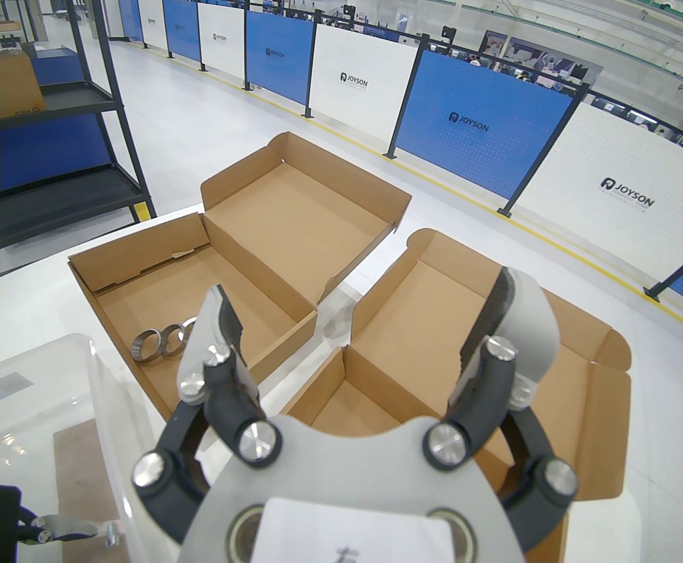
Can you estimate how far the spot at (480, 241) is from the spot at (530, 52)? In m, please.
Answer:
approx. 2.169 m
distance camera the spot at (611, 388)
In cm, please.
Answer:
approx. 30.7 cm
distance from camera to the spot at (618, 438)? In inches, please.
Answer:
approx. 10.3 in
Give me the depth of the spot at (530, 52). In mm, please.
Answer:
approx. 2489 mm
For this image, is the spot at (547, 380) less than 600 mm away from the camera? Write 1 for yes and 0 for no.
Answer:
1
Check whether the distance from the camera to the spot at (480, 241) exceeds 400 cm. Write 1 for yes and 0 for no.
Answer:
0
